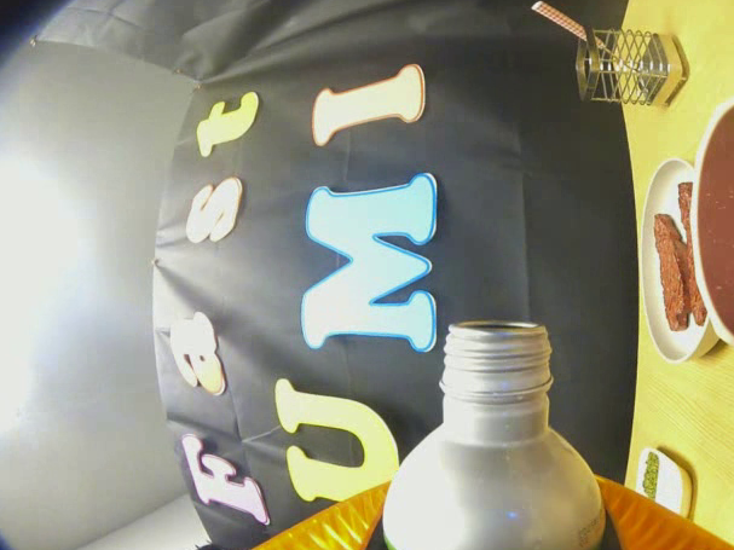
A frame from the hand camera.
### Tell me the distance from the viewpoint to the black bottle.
The camera can't see the black bottle from here.

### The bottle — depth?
77 mm

